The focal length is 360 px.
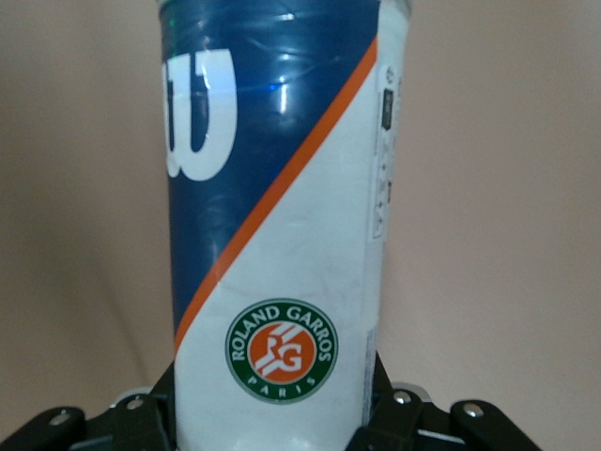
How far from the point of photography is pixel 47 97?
276 millimetres

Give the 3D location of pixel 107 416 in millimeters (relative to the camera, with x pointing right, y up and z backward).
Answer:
(-59, -58, -109)

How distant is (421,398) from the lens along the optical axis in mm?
112

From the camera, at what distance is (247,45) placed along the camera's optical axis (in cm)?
7.5

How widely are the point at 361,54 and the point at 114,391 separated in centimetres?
26.9

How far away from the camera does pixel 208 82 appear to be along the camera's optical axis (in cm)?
7.8

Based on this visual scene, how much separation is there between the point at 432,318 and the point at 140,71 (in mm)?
274

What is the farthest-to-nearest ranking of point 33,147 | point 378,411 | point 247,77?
point 33,147 → point 378,411 → point 247,77

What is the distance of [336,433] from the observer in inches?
3.72

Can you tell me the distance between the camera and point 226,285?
0.280 ft

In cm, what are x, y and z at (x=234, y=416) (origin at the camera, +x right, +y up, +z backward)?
(-1.7, -4.8, -9.1)

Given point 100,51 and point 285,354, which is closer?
point 285,354

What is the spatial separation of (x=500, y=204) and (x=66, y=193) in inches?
12.04

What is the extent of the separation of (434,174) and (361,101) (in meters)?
0.182

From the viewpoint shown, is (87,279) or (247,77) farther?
(87,279)

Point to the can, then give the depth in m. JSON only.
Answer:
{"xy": [278, 225], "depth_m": 0.082}

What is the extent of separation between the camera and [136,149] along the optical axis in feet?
0.865

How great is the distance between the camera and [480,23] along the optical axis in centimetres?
25.4
